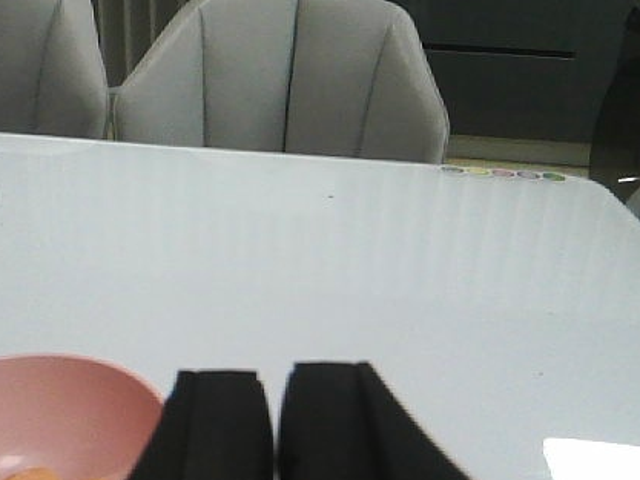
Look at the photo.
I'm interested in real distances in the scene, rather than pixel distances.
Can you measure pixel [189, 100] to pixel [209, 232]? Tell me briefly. 0.497 m or so.
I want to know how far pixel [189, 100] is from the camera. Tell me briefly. Maybe 1.102 m.
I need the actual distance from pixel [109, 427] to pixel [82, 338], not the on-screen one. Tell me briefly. It's about 0.130 m.
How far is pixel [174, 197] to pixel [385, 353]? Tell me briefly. Just about 0.311 m.
